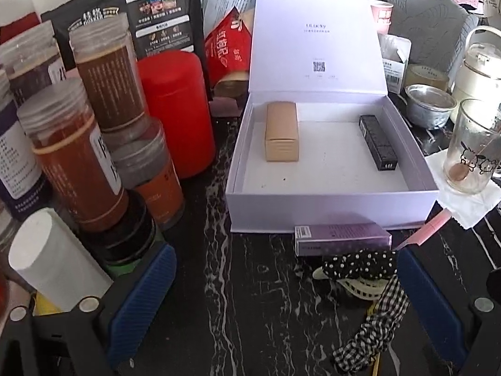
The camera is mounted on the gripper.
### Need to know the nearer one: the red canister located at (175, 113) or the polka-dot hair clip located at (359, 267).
Going with the polka-dot hair clip.

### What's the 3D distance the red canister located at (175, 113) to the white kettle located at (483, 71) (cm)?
Estimated: 47.2 cm.

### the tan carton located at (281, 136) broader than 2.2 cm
Yes.

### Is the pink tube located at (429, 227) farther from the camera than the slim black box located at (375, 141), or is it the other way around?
The slim black box is the farther one.

